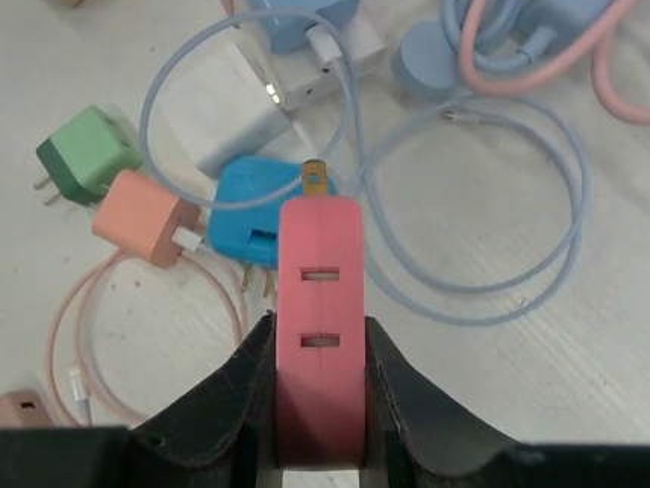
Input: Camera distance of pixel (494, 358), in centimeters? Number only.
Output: 29.8
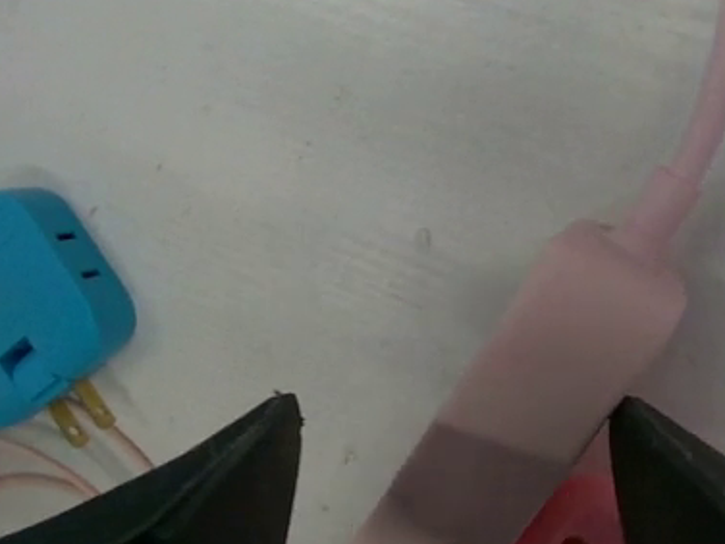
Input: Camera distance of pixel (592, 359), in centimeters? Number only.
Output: 13.2
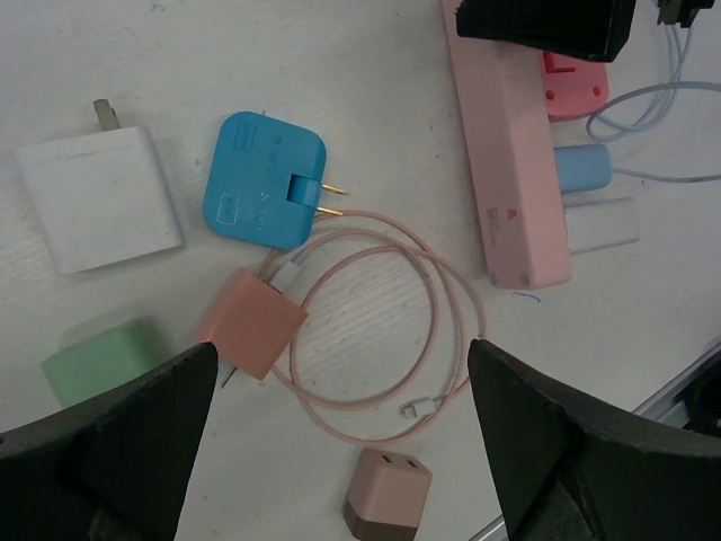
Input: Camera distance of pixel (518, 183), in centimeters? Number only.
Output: 23.4
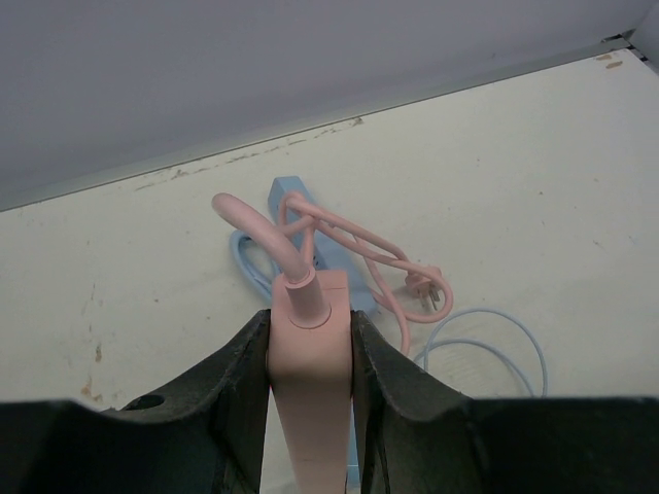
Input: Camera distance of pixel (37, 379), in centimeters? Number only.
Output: 35.9
